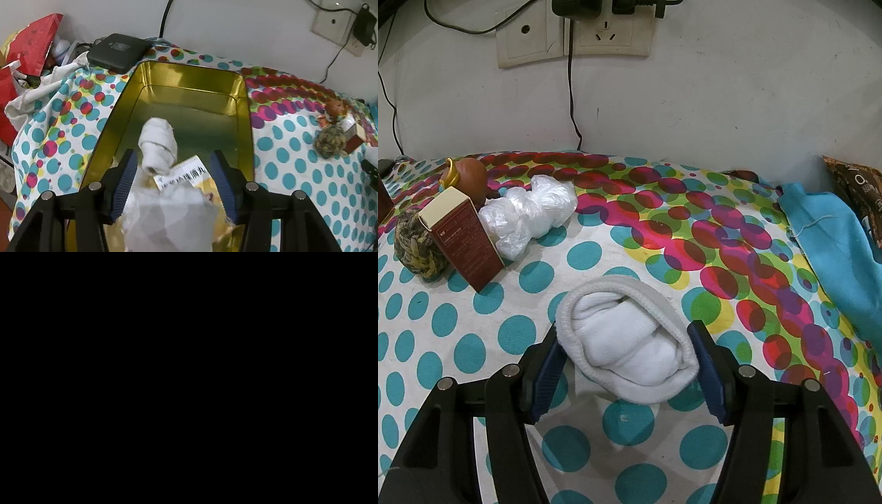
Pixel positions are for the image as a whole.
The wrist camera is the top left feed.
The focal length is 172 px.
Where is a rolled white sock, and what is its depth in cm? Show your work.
Position in the image: (158, 146)
Endpoints: (140, 150), (176, 143)
Apparent size = √((176 - 140)² + (150 - 143)²) = 37 px
Actual size ≈ 3.7 cm
Distance = focal length × actual size / apparent size = 172 × 3.7 / 37 = 17.2 cm
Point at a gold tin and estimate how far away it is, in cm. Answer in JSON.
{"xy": [246, 120], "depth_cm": 18.8}
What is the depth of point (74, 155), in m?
0.20
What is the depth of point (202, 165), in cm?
16.1
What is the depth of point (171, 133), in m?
0.18
